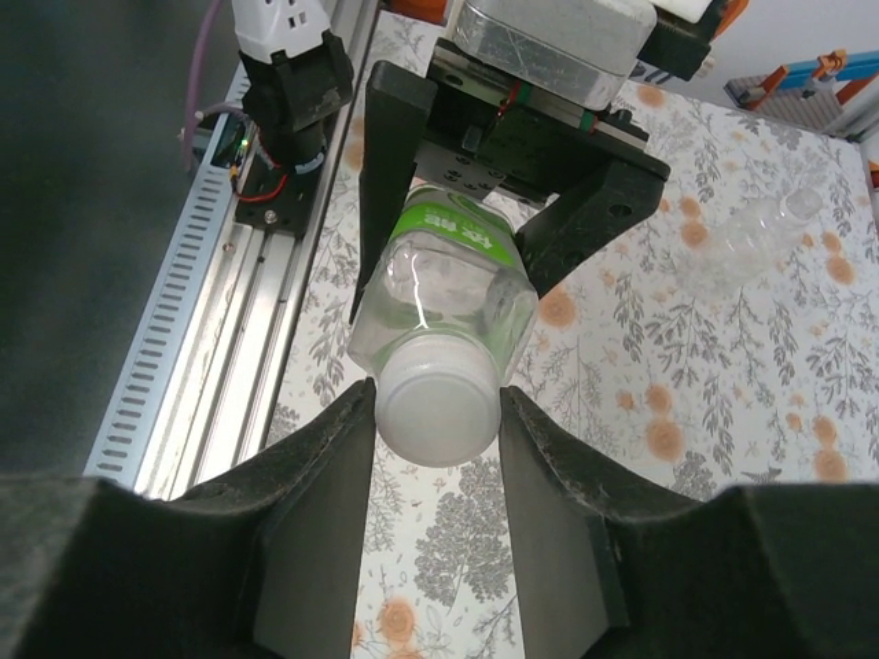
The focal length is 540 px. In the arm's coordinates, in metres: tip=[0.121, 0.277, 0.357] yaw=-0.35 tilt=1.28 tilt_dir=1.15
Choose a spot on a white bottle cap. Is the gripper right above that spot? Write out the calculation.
White bottle cap: pixel (437, 396)
Spot straight below the gripper: (435, 396)
Gap right in the image ≈ -0.002 m
Gap up in the image ≈ -0.003 m
Image right, in the arm's axes = (cos(yaw), sin(yaw)) = (cos(-0.35), sin(-0.35)) = (0.939, -0.343)
Image up, in the arm's axes = (-sin(yaw), cos(yaw)) = (0.343, 0.939)
Move = gap right × image right + gap up × image up = -0.002 × (0.939, -0.343) + (-0.003) × (0.343, 0.939) = (-0.003, -0.002) m
New position = tip + move = (0.121, 0.277) + (-0.003, -0.002) = (0.118, 0.275) m
Length of the move = √((-0.003)² + (-0.002)²) = 0.004 m
Lined up (within 0.02 m)? 0.004 < 0.02, so yes
